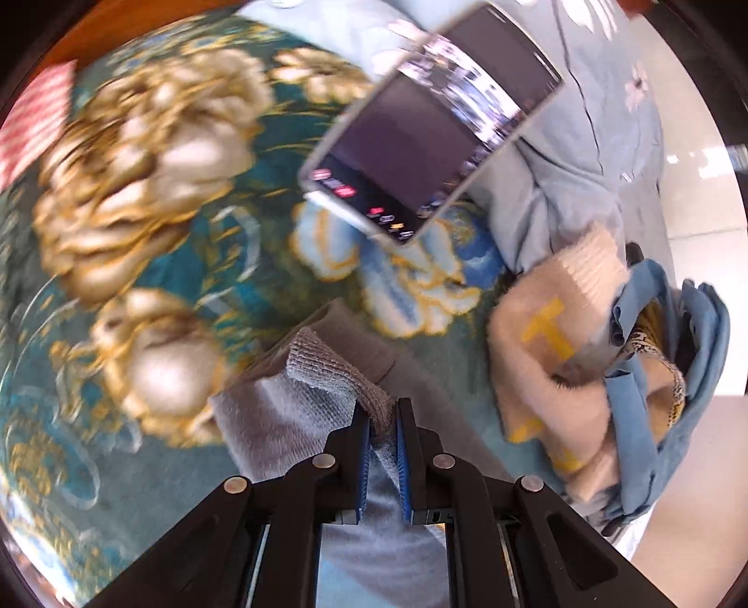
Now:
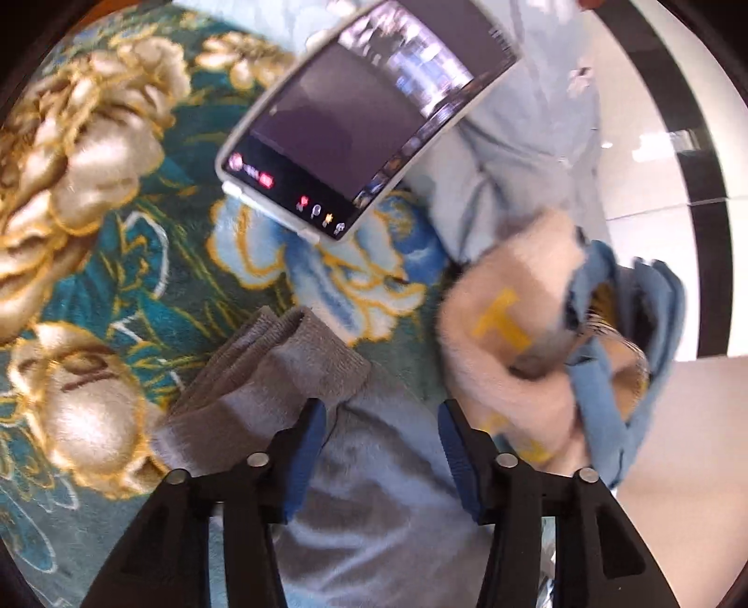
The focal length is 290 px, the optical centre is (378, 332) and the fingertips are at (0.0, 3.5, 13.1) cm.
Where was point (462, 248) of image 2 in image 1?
[517, 258]
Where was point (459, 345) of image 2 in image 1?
[506, 347]
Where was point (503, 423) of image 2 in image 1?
[539, 427]
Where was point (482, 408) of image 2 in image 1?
[522, 409]
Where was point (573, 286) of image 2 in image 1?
[619, 303]
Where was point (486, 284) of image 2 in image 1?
[535, 292]
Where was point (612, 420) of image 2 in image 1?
[642, 438]
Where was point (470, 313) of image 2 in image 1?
[519, 318]
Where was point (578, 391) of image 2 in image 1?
[612, 404]
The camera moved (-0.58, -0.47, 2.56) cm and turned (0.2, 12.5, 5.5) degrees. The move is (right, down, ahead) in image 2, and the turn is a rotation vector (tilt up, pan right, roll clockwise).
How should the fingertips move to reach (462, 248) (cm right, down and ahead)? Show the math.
Match in image 1: (517, 258)
Lens distortion: too large to triangulate
Depth ≈ 22.3 cm
Right of the camera ≈ 6.8 cm
Down from the camera ≈ -6.8 cm
Offset = (right, down, depth) - fingertips = (6.8, -6.8, 22.3) - (0.0, 3.5, 13.1) = (6.8, -10.3, 9.2) cm
Between the fingers? no
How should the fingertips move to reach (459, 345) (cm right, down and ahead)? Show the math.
Match in image 1: (506, 347)
Lens distortion: too large to triangulate
Depth ≈ 20.4 cm
Right of the camera = (x - centre x) * depth / focal length = (459 - 378) * 20.4 / 290 = 5.7 cm
Down from the camera = (y - centre y) * depth / focal length = (345 - 332) * 20.4 / 290 = 0.9 cm
Offset = (right, down, depth) - fingertips = (5.7, 0.9, 20.4) - (0.0, 3.5, 13.1) = (5.7, -2.6, 7.3) cm
Between the fingers? no
